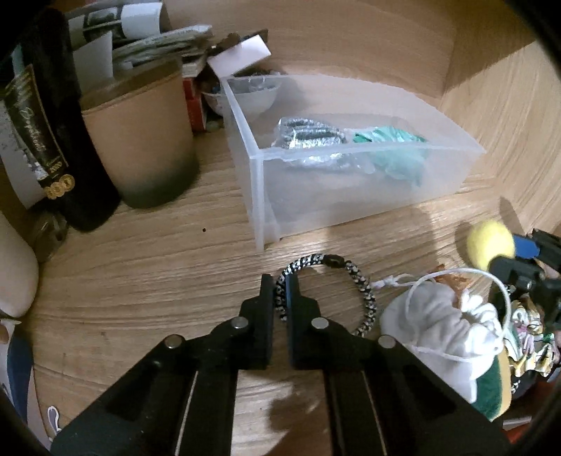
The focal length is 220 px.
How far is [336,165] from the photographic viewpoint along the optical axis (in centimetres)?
10.4

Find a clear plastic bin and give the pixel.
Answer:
[256, 182]

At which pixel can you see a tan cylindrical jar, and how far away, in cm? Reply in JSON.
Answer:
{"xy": [140, 140], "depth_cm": 11.4}

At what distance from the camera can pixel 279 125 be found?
0.194m

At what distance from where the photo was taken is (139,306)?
0.114 meters

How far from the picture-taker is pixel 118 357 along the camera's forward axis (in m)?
0.089

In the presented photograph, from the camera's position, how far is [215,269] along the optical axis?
0.446ft

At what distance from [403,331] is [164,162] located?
0.190 m

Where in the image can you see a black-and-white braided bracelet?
(361,284)

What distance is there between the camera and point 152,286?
0.124 m

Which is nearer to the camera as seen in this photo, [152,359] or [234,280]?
[152,359]

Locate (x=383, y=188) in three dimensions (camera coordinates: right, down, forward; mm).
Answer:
(73, -28, 139)

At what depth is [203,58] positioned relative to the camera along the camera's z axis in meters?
0.175

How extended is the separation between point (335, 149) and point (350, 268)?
0.251 feet

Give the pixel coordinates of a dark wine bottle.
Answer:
(60, 123)

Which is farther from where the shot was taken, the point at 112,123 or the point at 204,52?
the point at 204,52

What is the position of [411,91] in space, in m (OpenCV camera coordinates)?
(0.277, -0.288, 0.326)

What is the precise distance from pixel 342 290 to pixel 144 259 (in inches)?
5.55

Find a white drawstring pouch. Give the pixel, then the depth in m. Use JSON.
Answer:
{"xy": [435, 326], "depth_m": 0.075}

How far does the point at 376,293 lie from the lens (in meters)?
0.128

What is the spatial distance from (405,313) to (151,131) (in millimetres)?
190

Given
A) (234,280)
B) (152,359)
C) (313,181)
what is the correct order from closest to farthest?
1. (152,359)
2. (313,181)
3. (234,280)
